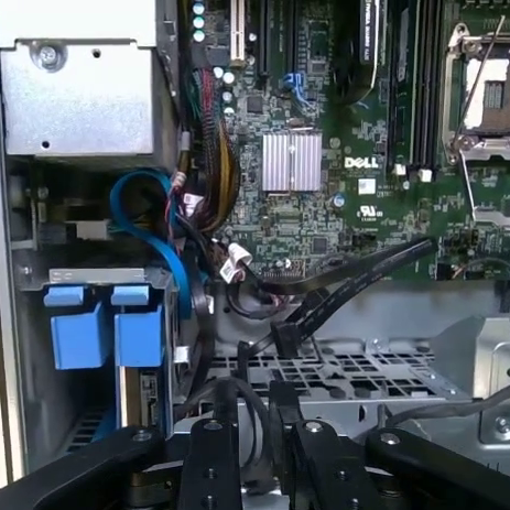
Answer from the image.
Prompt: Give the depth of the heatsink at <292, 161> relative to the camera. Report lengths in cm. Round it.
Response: 32 cm from the camera.

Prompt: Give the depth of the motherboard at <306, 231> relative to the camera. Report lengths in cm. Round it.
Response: 34 cm from the camera.

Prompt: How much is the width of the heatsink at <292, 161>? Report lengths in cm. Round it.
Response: It's about 4 cm across.

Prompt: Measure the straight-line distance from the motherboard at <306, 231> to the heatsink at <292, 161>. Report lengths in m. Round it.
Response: Approximately 0.06 m.

